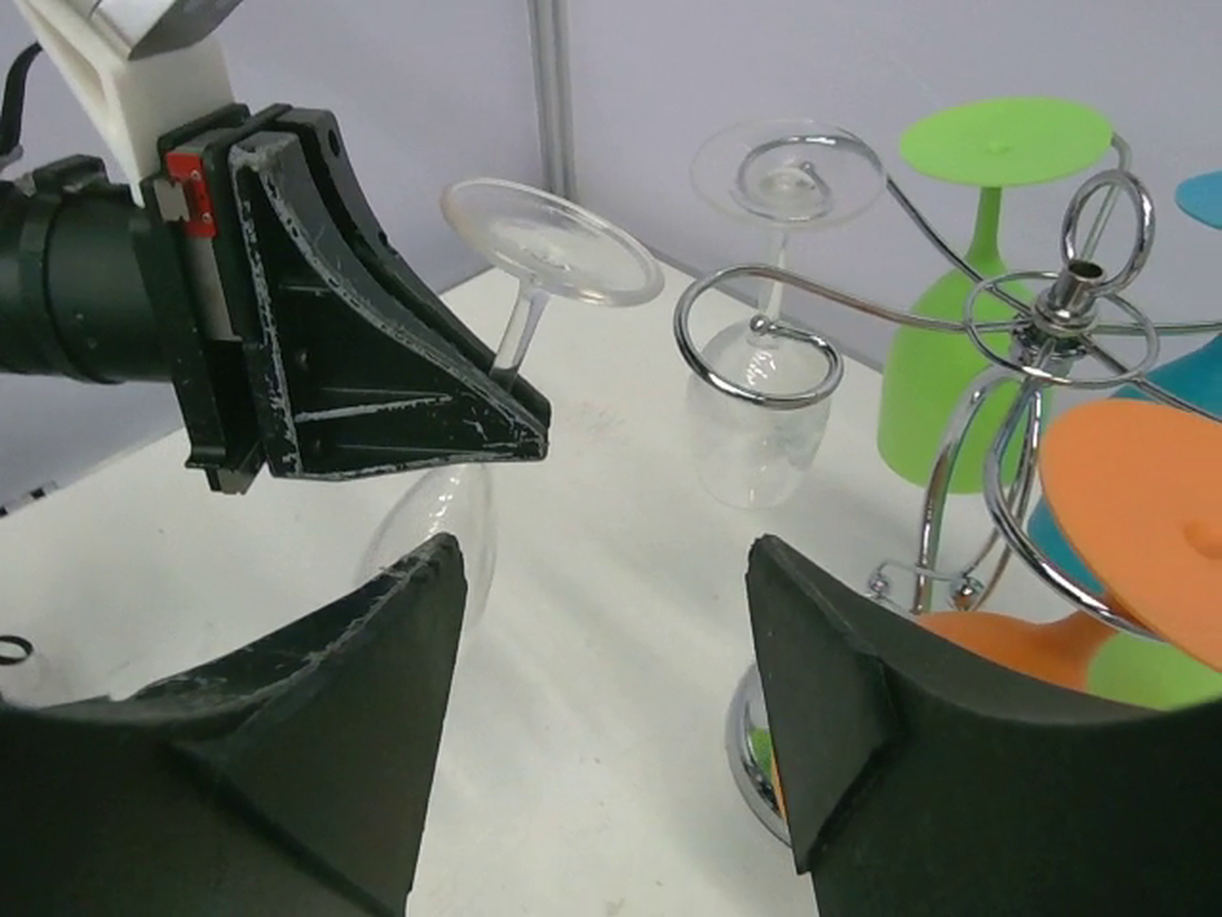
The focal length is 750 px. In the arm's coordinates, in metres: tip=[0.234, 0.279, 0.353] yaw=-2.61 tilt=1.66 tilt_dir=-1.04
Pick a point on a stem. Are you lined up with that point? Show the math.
Stem: at (527, 310)
Where the gripper would land if it went straight down: below the picture
Offset right in the picture ≈ -0.025 m
Offset up in the picture ≈ 0.098 m
Picture right, in the arm's axes = (cos(yaw), sin(yaw)) = (cos(-2.61), sin(-2.61)) = (-0.862, -0.507)
Picture up, in the arm's axes = (-sin(yaw), cos(yaw)) = (0.507, -0.862)
Move = offset right × picture right + offset up × picture up = -0.025 × (-0.862, -0.507) + 0.098 × (0.507, -0.862) = (0.071, -0.072) m
Goal = tip + move = (0.234, 0.279) + (0.071, -0.072) = (0.305, 0.207) m
Distance to move = √(0.071² + (-0.072)²) = 0.101 m
Lined up (within 0.02 m)? 0.101 ≥ 0.02, so no
